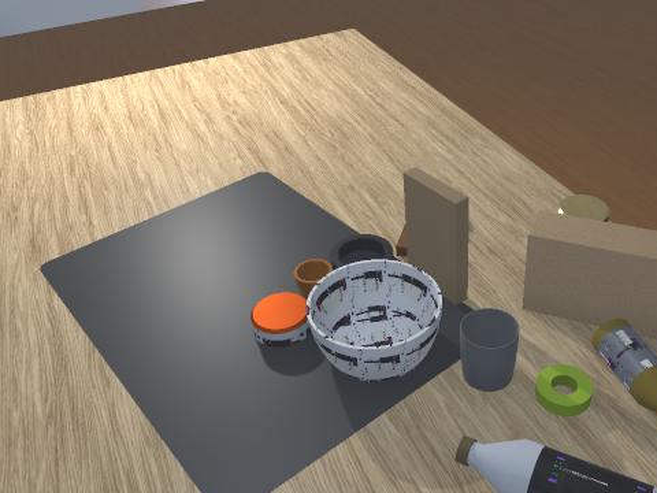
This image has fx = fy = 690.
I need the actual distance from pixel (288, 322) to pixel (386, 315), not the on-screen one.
143 millimeters

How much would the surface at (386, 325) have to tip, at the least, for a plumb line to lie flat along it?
90 degrees

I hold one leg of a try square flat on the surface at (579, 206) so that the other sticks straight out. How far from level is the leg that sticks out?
90 degrees

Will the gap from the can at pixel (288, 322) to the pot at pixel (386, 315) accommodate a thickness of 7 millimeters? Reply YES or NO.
YES

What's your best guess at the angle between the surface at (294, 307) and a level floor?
0 degrees

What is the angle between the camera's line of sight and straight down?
54 degrees

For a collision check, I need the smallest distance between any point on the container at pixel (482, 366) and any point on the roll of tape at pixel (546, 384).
30 millimeters

